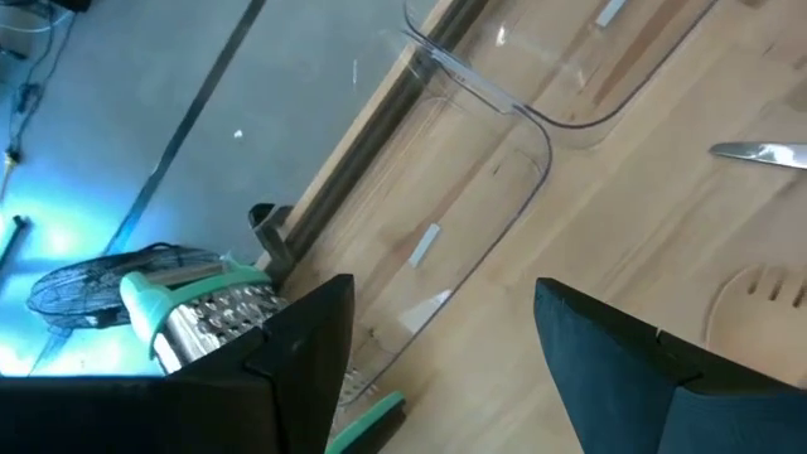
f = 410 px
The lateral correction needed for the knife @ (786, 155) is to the right.
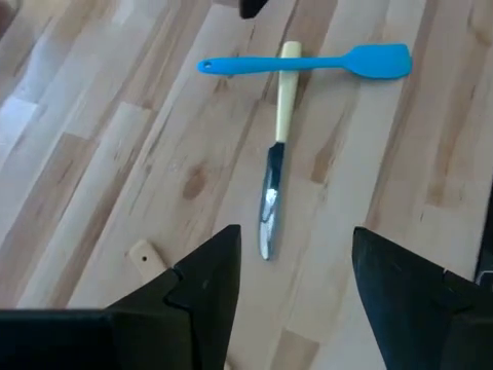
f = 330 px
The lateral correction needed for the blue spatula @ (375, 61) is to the right.
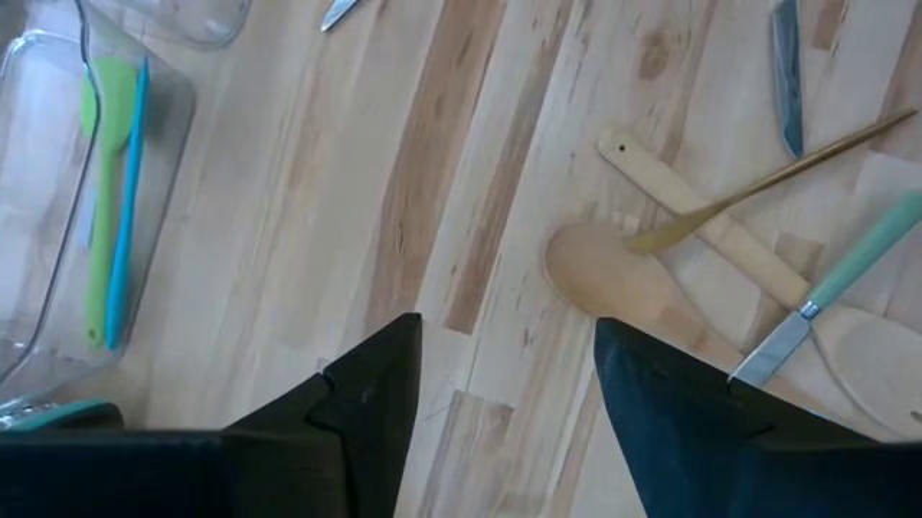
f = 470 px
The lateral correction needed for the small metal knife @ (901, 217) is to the right.
